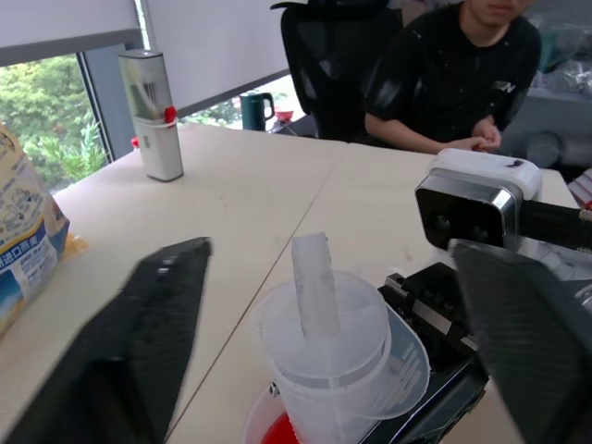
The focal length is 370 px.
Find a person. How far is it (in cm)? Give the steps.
Pixel: (453, 74)
Edges: (369, 77), (533, 77)
Size in pixels = 533 - 369 = 164 px
Physical size ≈ 43.4 cm
Distance from the camera = focal length * physical size / size in pixels = 370 * 43.4 / 164 = 97.9 cm
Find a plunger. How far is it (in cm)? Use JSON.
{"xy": [314, 288], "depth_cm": 11.4}
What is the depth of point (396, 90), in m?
0.97
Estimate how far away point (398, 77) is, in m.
0.96
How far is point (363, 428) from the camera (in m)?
0.12
